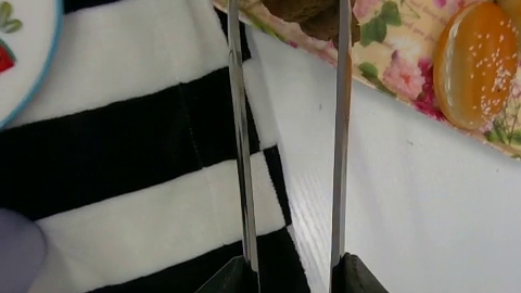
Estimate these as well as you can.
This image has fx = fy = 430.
- Does the pale round bun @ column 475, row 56 come in narrower than 20mm?
[A] No [B] Yes
- [A]
- Which horizontal direction should the pale round bun be moved so that it is in the centre of the image, not off to one side?
[A] right [B] left
- [B]
